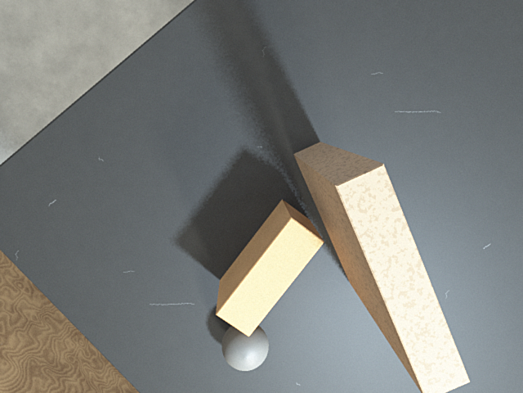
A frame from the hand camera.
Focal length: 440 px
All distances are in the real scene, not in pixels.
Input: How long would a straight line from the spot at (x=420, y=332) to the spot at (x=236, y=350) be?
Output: 19 cm
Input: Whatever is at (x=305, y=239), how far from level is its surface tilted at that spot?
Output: 0 degrees
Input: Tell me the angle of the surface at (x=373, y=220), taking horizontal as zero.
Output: 0 degrees
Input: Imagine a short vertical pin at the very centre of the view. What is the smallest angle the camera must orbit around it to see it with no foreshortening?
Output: 79 degrees
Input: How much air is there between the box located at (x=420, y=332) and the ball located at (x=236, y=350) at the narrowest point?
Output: 9 cm
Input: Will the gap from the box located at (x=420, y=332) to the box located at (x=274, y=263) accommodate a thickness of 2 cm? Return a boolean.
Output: false
